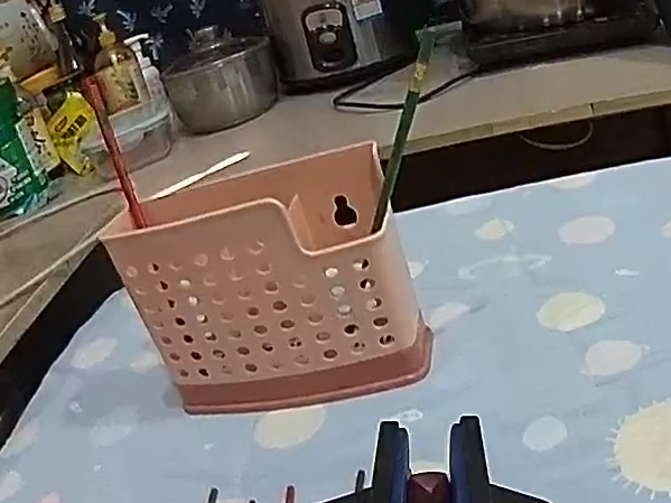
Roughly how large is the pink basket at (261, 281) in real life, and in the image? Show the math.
Actual size ≈ 15.8 cm
Edge pixels: (234, 178), (300, 404)
Size in the image = √((300 − 234)² + (404 − 178)²) = 235 px
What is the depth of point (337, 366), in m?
0.444
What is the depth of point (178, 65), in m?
1.010
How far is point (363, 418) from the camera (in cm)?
42.9
